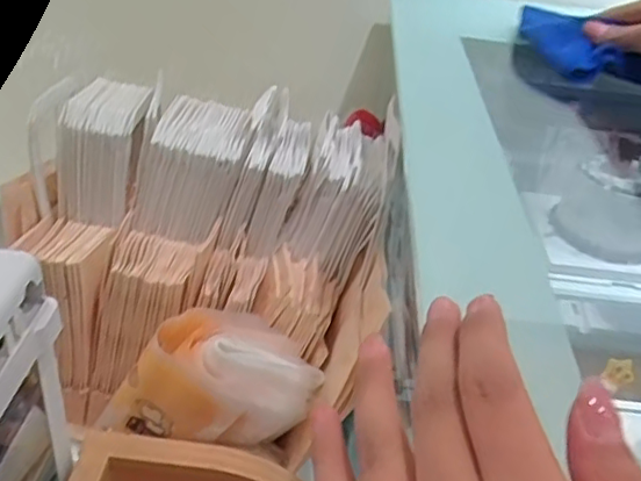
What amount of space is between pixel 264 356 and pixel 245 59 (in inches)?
26.14

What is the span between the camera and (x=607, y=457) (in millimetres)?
166

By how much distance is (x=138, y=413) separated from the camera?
483 millimetres

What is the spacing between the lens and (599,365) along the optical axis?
100.7 cm

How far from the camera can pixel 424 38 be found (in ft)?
2.358

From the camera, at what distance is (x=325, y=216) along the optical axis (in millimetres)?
531

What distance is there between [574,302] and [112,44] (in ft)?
2.772

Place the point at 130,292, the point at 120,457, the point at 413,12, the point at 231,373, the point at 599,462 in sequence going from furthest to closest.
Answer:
the point at 413,12
the point at 130,292
the point at 231,373
the point at 120,457
the point at 599,462

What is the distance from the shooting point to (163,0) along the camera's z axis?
1.032 metres

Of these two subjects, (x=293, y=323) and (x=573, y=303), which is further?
(x=573, y=303)

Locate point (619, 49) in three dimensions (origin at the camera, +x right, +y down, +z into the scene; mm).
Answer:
(217, -139, 494)

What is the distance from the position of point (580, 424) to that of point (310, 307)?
0.341 m

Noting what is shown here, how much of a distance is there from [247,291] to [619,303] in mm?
665

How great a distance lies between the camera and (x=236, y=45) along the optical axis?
1.020 m

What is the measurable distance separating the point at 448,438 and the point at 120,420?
37.7 centimetres

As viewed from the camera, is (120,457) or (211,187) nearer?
(120,457)

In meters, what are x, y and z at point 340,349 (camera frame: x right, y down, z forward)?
(0.014, 0.077, 0.482)

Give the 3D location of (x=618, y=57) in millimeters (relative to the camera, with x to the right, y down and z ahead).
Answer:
(214, -131, 488)

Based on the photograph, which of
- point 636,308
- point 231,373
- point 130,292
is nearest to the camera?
point 231,373

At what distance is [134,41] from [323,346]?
808mm

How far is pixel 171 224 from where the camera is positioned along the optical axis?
54.1 cm

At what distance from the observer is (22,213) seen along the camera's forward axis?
521 millimetres

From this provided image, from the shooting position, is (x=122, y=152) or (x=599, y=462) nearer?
(x=599, y=462)
